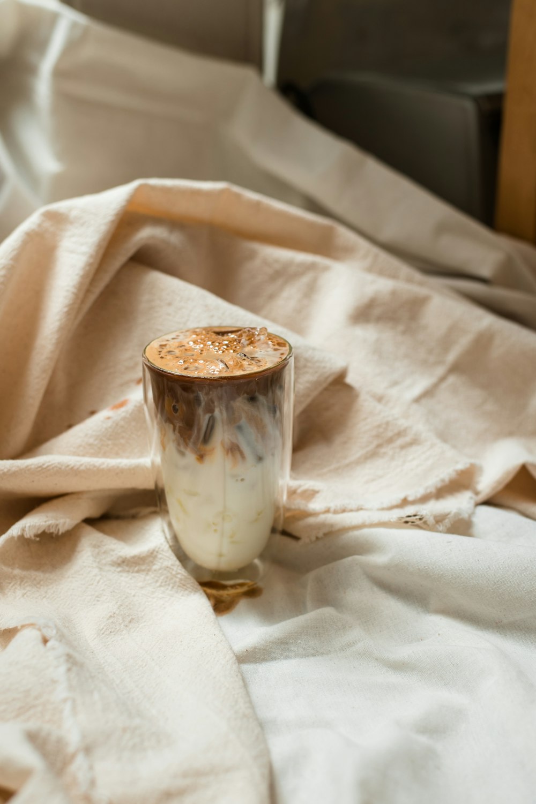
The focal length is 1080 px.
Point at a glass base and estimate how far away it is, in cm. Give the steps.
Position in the image: (220, 575)
Edges: (171, 550), (266, 574)
Size in the image = sqrt((266 - 171)^2 + (574 - 550)^2) = 98 px
Physical size: about 5.9 cm
Depth = focal length * physical size / size in the image = 1080 * 5.9 / 98 = 65.0 cm
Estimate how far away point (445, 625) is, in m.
0.615
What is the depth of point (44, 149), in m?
0.828
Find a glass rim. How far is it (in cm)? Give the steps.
Position in the image: (217, 375)
Edges: (143, 361), (293, 354)
Size in the image = sqrt((293 - 143)^2 + (361 - 354)^2) = 150 px
Physical size: about 8.1 cm
Depth = focal length * physical size / size in the image = 1080 * 8.1 / 150 = 58.3 cm
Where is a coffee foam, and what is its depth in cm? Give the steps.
Position in the image: (216, 352)
Edges: (144, 354), (289, 349)
Size in the image = sqrt((289 - 144)^2 + (354 - 349)^2) = 145 px
Physical size: about 8.2 cm
Depth = focal length * physical size / size in the image = 1080 * 8.2 / 145 = 61.1 cm
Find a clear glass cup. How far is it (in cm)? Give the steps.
Position in the image: (220, 464)
Edges: (217, 327), (224, 582)
Size in the image = sqrt((224 - 217)^2 + (582 - 327)^2) = 255 px
Physical size: about 14.6 cm
Depth = focal length * physical size / size in the image = 1080 * 14.6 / 255 = 61.8 cm
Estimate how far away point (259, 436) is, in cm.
61.0
